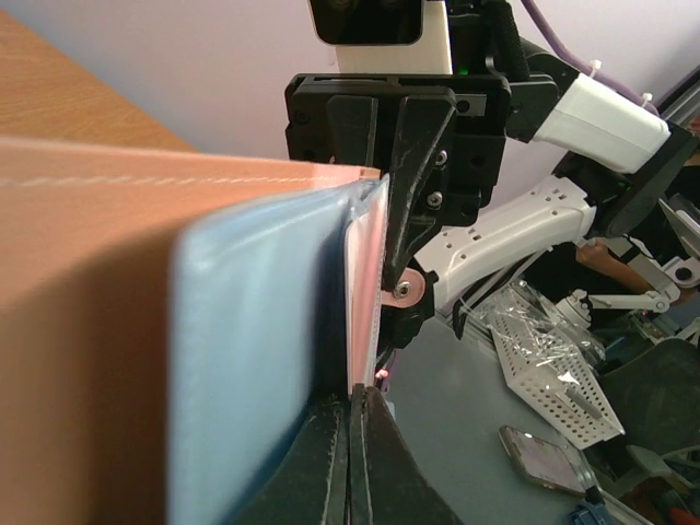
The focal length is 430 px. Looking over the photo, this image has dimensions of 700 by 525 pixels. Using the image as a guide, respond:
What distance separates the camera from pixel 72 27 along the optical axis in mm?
621

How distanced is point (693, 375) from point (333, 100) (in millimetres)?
2364

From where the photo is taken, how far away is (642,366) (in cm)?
195.3

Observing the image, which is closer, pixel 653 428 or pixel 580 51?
pixel 580 51

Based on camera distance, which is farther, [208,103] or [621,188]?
[208,103]

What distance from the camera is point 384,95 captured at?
0.167 m

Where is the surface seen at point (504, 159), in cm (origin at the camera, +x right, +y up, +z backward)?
(26.2, 16.6, -70.7)

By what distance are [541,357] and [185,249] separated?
0.764 m

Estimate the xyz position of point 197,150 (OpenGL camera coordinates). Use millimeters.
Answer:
(-235, 171, -671)

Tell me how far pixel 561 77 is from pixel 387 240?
22.7cm

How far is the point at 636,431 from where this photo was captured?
1.881 meters

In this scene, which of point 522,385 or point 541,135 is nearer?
point 541,135

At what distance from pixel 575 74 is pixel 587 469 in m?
0.676

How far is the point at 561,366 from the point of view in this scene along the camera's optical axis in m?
0.717

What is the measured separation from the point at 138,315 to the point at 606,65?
29.96 inches

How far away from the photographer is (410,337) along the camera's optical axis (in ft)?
1.403

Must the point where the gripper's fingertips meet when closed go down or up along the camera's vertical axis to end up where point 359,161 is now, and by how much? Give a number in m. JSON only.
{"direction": "up", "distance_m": 0.070}

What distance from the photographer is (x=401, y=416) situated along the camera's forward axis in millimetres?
500

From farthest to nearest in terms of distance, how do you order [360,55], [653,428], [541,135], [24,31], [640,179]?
1. [653,428]
2. [24,31]
3. [640,179]
4. [541,135]
5. [360,55]

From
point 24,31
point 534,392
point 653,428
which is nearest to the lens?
point 24,31

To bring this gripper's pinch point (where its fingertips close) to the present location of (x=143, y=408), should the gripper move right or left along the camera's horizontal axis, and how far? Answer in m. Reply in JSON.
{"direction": "left", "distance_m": 0.028}

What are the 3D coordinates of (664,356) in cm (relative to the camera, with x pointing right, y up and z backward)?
(145.3, -44.2, -193.7)

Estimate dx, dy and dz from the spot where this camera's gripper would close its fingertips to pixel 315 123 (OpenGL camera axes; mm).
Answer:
(-14, 93, -89)

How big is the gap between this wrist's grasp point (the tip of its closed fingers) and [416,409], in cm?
46.6

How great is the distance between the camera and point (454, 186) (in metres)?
0.201

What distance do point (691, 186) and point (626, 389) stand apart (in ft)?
5.549

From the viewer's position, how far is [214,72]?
2.106 ft
